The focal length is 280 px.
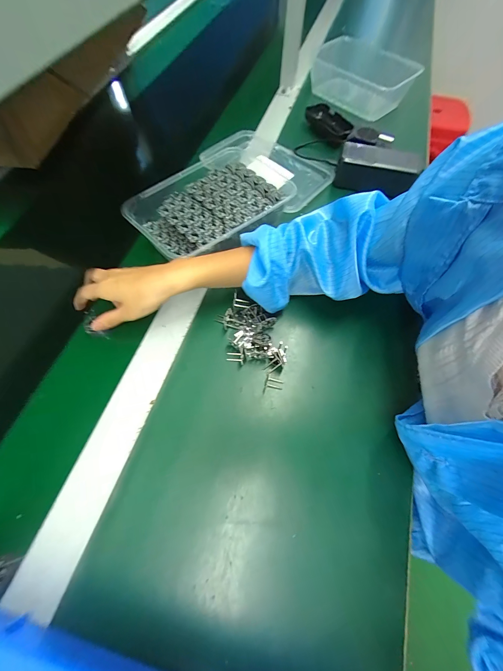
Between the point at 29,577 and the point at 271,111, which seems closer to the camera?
the point at 29,577

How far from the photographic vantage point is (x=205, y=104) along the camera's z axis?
3.435ft

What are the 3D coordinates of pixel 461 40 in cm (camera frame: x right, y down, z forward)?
(80.5, -113.4, 106.5)

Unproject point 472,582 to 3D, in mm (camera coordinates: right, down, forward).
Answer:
(162, 181, 203)

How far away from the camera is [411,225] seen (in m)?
0.261

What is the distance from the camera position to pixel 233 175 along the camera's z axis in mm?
420

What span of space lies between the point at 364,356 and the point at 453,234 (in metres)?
0.177

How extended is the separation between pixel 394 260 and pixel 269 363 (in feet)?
0.602

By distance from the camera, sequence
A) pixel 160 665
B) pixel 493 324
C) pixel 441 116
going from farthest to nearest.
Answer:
pixel 441 116 → pixel 160 665 → pixel 493 324

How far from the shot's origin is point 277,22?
1.345 m

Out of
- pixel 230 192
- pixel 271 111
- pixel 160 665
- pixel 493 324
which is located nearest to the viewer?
pixel 493 324

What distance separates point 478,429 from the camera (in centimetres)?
18.1

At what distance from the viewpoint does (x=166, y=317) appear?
0.377 meters

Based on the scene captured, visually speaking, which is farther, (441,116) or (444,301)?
(441,116)

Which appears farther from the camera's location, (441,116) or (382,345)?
(441,116)

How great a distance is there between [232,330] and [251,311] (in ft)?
0.121

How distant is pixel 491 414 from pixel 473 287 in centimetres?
9.5

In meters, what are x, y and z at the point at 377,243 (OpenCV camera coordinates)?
(0.131, -0.096, 0.290)

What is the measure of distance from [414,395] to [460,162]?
0.240 m

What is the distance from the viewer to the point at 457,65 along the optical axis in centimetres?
108.6

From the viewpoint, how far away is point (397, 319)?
0.358 meters

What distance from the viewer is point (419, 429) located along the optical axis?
22.5cm

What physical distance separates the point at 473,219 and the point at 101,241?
2.559 feet
